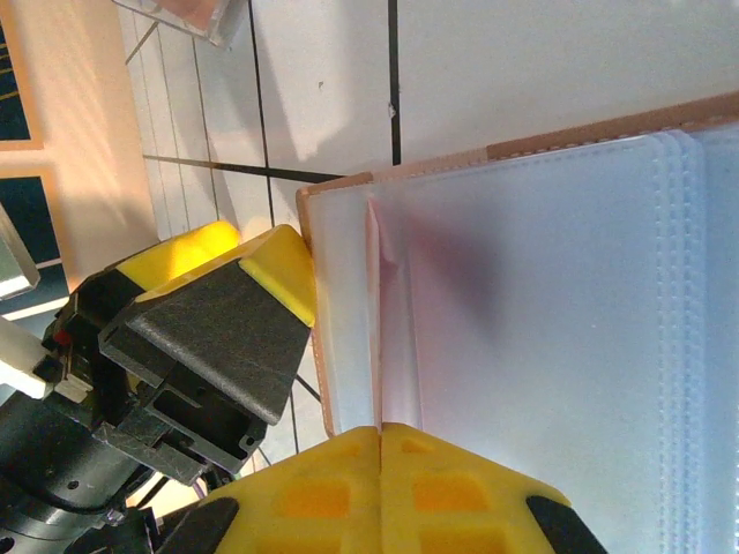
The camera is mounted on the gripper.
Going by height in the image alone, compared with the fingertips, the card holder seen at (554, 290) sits higher.
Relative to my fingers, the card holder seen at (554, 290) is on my right.
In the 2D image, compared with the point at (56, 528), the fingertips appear higher.
